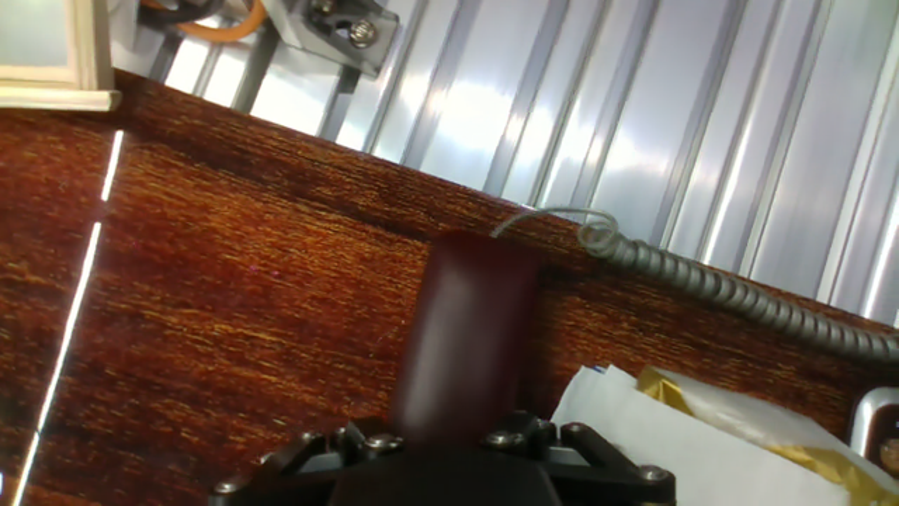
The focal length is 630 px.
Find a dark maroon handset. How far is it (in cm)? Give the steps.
Position in the image: (454, 395)
Edge pixels: (411, 333), (521, 357)
Size in pixels = sqrt((521 - 411)^2 + (357 - 333)^2) = 113 px
Physical size ≈ 4.6 cm
Distance from the camera = focal length * physical size / size in pixels = 630 * 4.6 / 113 = 25.6 cm
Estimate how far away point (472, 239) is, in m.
0.271
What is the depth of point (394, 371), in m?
0.276
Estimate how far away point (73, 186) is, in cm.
27.4
